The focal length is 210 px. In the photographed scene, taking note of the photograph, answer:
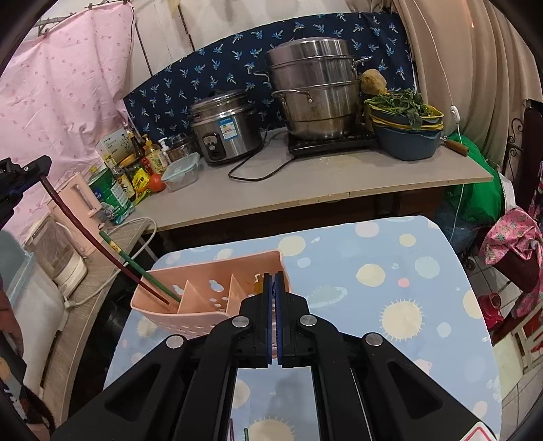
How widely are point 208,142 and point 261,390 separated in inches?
28.65

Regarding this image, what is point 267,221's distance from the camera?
599 mm

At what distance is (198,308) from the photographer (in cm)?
24.1

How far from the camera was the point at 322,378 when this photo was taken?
49mm

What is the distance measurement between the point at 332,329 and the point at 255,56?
3.254ft

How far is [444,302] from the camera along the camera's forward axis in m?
0.224

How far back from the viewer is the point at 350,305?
0.924 ft

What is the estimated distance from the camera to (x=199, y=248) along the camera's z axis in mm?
485

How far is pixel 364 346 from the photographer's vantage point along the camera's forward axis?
60 millimetres

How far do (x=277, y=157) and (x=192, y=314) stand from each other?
607mm

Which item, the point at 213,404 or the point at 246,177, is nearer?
the point at 213,404

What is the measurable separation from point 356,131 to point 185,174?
1.959ft

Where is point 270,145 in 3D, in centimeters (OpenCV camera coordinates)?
(-1.1, -33.3, 80.6)

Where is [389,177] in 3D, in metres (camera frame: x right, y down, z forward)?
(0.287, -0.126, 0.454)

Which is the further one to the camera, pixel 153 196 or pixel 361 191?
pixel 153 196

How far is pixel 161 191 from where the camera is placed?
768mm

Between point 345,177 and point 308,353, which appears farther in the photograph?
point 345,177

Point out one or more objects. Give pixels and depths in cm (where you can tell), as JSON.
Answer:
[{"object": "pink basket", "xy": [204, 315], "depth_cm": 17.1}, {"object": "green chopstick", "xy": [136, 265], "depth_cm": 22.5}, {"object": "dark red chopstick", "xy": [102, 248]}]
